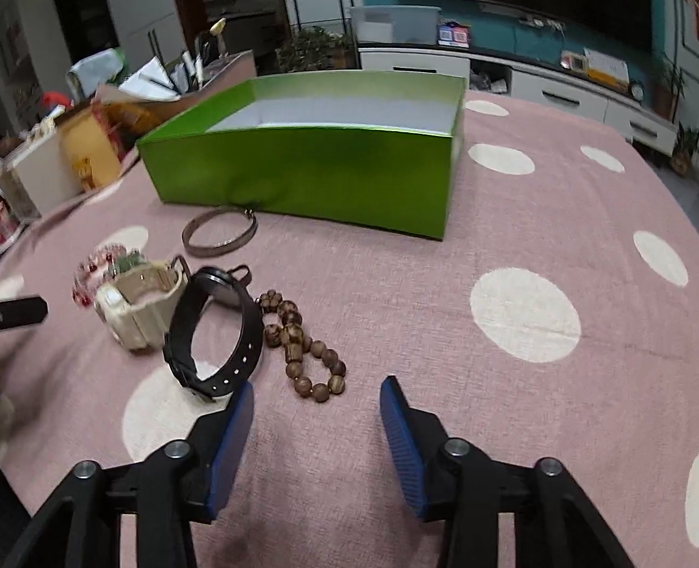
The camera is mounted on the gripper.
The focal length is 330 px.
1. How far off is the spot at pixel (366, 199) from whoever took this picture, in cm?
The spot at pixel (366, 199) sits about 21.3 centimetres away.
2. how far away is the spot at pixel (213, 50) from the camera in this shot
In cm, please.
Estimated at 47.7 centimetres.
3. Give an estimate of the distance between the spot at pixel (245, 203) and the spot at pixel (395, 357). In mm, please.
Around 176 millimetres, point to point.
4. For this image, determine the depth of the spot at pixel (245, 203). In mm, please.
Close to 255 millimetres.
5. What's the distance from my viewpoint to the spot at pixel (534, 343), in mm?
156 millimetres or so.
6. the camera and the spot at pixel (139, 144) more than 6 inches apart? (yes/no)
yes
